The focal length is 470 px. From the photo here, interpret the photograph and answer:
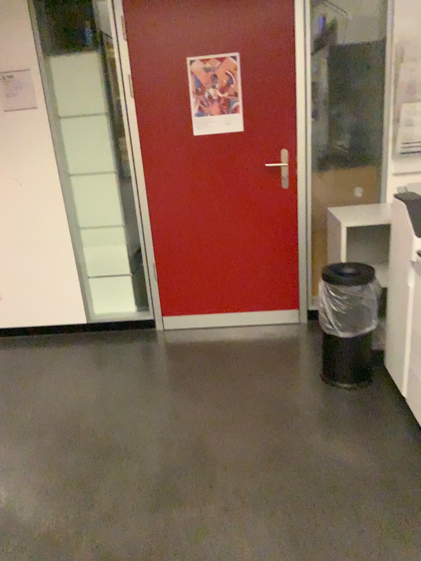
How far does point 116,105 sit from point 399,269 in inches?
74.6

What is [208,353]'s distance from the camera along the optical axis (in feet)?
9.43

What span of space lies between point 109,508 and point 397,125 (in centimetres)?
243

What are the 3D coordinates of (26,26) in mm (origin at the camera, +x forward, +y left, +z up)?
(2650, 1036, 1403)

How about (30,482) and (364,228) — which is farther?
(364,228)

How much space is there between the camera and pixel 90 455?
206cm

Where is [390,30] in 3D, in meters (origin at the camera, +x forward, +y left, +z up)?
(2.56, -0.99, 1.33)

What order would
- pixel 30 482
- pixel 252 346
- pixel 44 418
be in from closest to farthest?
1. pixel 30 482
2. pixel 44 418
3. pixel 252 346

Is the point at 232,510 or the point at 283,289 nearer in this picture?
the point at 232,510

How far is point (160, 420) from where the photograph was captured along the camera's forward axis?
225 cm

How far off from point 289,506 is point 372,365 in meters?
1.03

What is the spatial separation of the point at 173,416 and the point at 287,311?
1.19 metres

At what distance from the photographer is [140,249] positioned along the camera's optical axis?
10.3 ft

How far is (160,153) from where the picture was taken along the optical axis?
2846mm

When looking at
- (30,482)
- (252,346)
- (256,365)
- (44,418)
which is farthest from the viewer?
(252,346)

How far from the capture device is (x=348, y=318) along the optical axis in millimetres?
2266

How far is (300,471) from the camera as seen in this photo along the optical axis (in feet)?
6.11

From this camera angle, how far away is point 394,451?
1.93 m

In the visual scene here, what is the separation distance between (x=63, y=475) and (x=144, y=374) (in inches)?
32.0

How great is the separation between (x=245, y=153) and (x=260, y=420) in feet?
5.06

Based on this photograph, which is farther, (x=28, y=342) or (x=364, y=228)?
(x=28, y=342)

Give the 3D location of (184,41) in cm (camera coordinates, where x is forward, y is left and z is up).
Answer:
(263, 14, 131)

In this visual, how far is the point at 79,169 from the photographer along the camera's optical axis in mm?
3012
